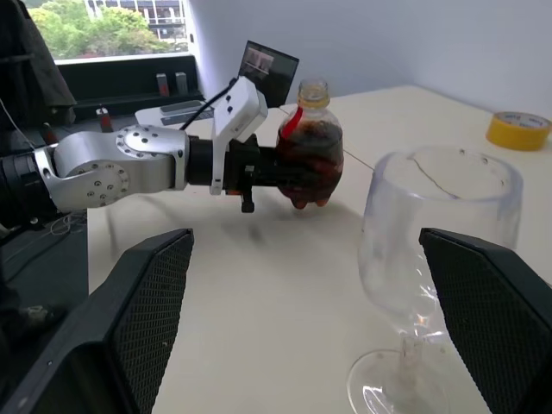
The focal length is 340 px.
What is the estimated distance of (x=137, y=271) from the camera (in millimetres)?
69

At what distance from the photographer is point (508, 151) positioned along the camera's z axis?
1.861 feet

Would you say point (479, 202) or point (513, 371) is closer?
point (513, 371)

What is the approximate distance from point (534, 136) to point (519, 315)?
2.110ft

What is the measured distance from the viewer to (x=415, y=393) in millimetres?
236

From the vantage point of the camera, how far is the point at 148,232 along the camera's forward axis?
0.39 meters

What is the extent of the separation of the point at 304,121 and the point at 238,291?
180 mm

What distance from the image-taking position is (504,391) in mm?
68

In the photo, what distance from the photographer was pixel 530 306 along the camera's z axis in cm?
6.1

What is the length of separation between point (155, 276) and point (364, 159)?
0.51 metres

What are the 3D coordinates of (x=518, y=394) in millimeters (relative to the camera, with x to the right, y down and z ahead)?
(47, 35, 65)

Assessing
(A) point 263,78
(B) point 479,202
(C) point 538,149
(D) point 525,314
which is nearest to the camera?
(D) point 525,314

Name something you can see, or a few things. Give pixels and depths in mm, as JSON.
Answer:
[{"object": "bottle", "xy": [312, 147], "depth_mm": 348}]

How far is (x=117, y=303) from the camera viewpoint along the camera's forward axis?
0.06 m

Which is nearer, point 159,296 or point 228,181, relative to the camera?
point 159,296

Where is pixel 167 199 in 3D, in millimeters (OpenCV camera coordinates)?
(-137, -11, 449)

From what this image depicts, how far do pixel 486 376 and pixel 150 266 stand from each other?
77 mm

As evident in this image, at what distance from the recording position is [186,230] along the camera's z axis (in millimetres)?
99
